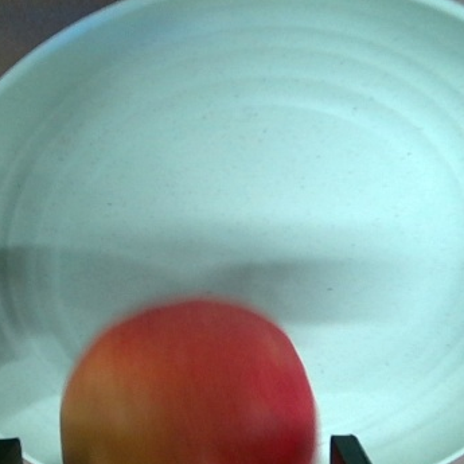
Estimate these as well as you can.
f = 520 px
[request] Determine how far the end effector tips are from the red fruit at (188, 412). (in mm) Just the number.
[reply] 27
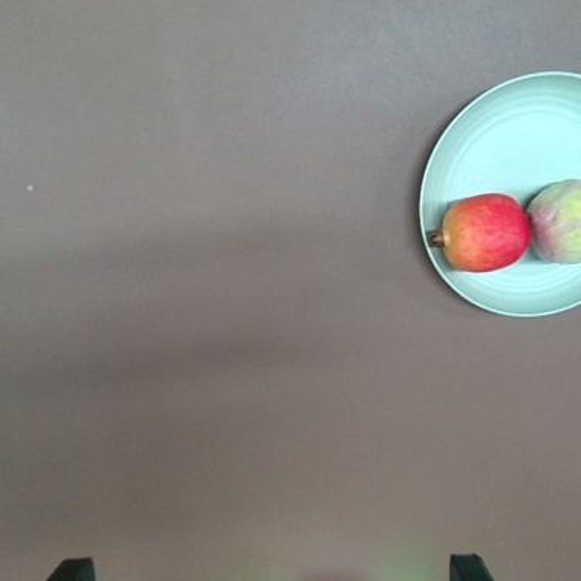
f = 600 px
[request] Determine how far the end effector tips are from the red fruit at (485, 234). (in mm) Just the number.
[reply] 426
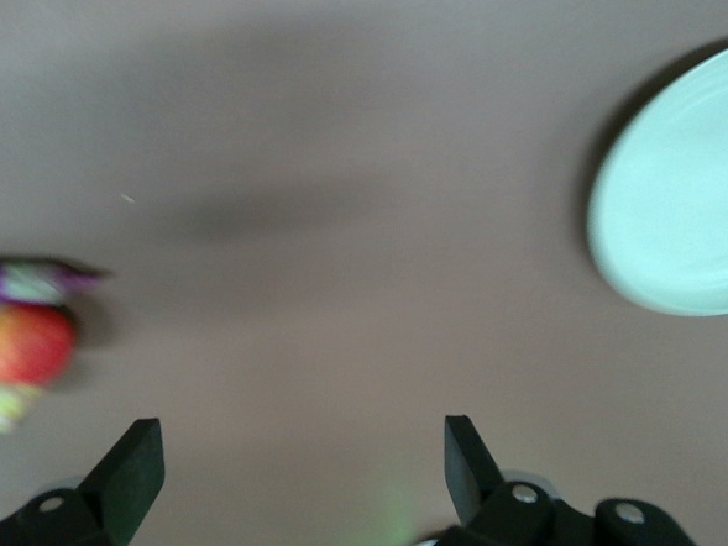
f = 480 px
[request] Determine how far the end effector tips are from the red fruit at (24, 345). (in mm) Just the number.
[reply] 375
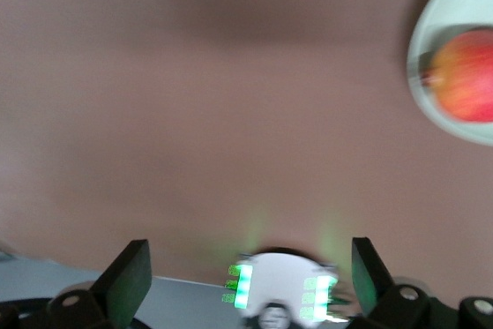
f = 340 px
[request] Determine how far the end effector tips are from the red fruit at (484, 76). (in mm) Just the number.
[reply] 213
